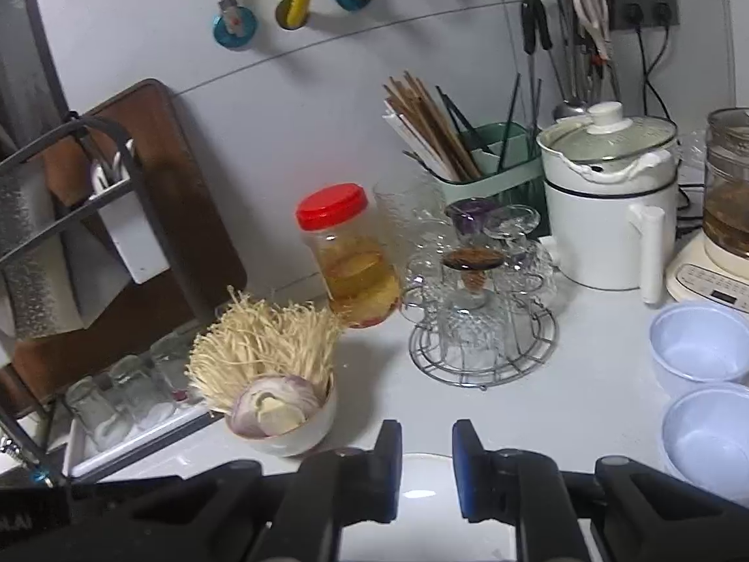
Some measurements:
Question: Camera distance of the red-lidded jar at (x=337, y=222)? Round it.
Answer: 56 centimetres.

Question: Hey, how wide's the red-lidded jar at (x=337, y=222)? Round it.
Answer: 8 centimetres.

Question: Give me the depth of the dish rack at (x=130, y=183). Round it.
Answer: 39 centimetres.

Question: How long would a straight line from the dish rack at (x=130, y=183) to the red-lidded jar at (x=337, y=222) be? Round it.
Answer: 25 centimetres.

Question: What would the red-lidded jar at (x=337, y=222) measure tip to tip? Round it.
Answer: 19 centimetres.

